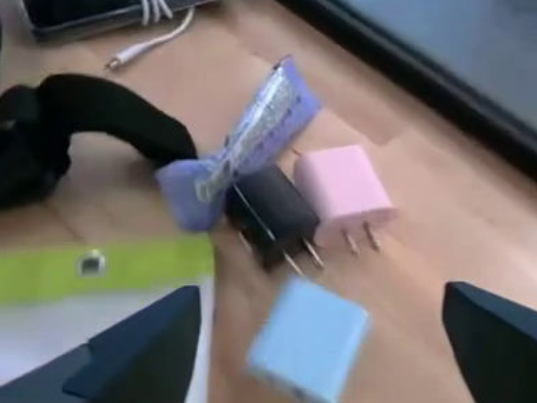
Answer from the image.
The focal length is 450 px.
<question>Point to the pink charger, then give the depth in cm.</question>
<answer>346,191, 22.5 centimeters</answer>
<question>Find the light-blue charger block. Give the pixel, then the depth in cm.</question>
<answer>312,344, 18.7 centimeters</answer>
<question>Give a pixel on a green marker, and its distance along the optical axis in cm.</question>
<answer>I can't tell, because I don't see any green marker.</answer>
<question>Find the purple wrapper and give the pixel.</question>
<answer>249,132</answer>
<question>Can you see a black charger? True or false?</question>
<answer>true</answer>
